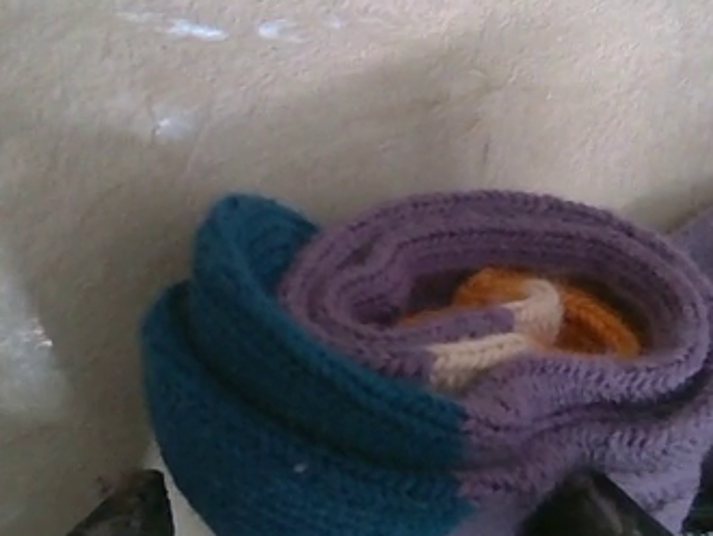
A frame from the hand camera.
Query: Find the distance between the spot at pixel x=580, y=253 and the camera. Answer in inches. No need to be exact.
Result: 4
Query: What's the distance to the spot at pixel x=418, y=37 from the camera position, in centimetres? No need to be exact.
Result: 10
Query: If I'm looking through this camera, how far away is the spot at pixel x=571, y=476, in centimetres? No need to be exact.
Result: 8
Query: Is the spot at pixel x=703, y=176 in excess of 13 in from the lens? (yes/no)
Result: No
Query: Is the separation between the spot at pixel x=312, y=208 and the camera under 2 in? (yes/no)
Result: No
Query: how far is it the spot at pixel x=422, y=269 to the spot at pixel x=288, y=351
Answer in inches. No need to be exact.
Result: 1
